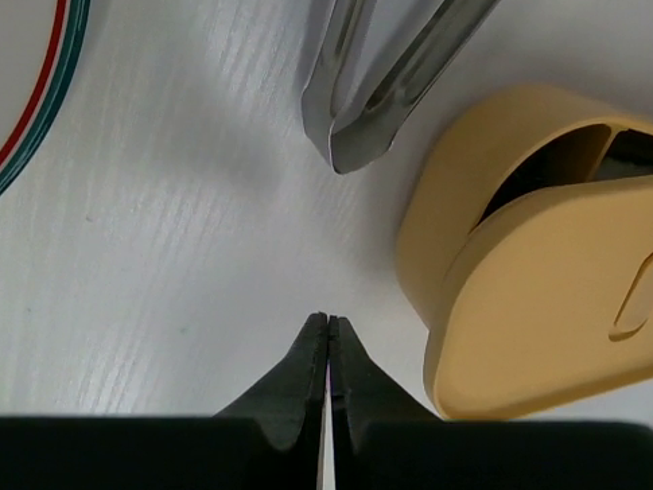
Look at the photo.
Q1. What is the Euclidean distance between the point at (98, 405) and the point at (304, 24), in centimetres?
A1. 16.0 centimetres

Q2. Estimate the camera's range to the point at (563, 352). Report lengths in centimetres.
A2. 20.0 centimetres

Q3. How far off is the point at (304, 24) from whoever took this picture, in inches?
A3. 6.1 inches

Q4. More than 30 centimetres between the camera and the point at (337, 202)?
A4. no

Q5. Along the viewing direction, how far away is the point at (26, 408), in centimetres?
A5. 19.4 centimetres

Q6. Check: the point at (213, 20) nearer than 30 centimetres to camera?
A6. yes

